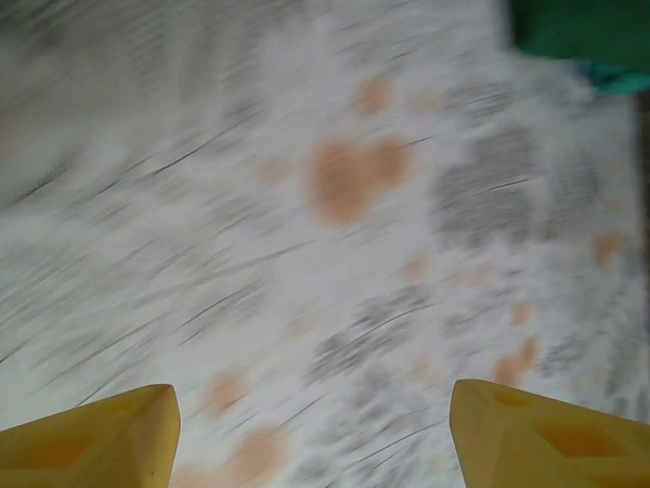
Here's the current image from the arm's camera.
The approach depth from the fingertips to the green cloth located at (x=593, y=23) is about 29.1 centimeters.
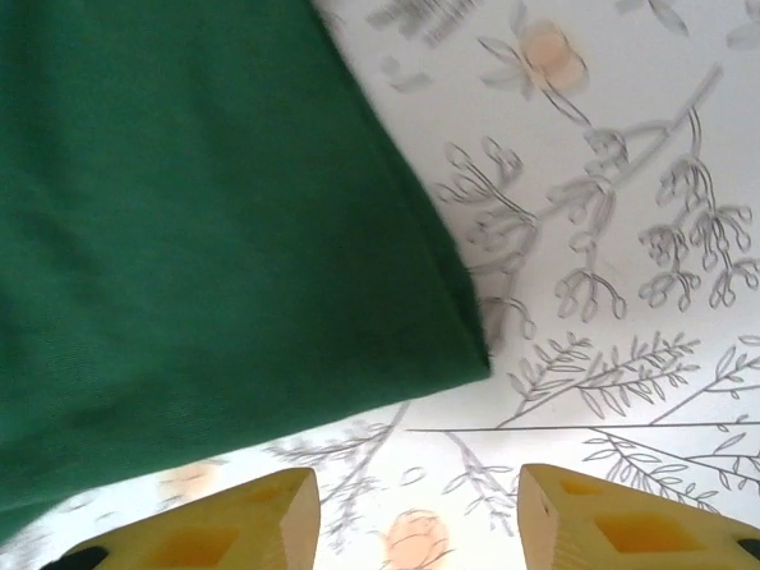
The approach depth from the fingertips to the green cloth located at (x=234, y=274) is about 4.7 centimeters.
